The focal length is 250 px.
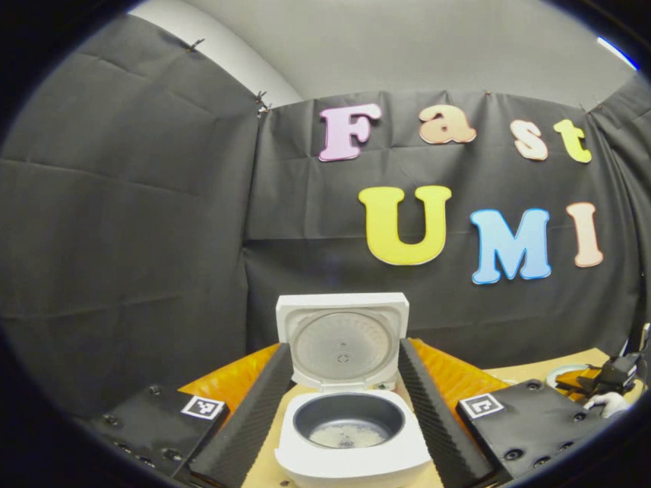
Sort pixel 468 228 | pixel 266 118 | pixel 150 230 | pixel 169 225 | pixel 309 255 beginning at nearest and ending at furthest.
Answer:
1. pixel 150 230
2. pixel 169 225
3. pixel 468 228
4. pixel 309 255
5. pixel 266 118

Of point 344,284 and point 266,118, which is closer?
point 344,284

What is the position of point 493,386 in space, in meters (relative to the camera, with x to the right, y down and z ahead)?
(0.075, 0.077, 0.074)

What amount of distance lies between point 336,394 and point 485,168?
1033 millimetres

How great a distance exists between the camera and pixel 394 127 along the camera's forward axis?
3.167 ft

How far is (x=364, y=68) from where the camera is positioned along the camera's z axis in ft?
6.685

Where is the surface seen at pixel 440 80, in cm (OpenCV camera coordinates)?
(125.2, -211.1, 192.7)

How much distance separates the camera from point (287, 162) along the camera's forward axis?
1.109 m

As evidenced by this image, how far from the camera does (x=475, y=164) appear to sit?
0.816 m

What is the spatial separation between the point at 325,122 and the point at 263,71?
1.875 metres

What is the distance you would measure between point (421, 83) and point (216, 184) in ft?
8.679

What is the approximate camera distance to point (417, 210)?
89.1cm

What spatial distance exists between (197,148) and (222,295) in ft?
2.270

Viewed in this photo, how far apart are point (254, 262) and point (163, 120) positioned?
2.626 ft

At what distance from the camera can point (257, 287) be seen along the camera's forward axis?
105.6 centimetres

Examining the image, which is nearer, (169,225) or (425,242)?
(169,225)

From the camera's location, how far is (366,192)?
37.87 inches

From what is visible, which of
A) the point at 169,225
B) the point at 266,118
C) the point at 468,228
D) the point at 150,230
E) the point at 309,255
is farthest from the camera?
the point at 266,118

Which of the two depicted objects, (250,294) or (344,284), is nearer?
(344,284)

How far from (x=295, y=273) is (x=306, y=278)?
5.5 centimetres

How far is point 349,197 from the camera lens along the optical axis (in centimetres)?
98.3

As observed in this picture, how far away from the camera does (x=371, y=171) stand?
0.970 meters

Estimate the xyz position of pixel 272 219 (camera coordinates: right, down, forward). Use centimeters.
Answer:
(-24.2, -12.3, 107.8)
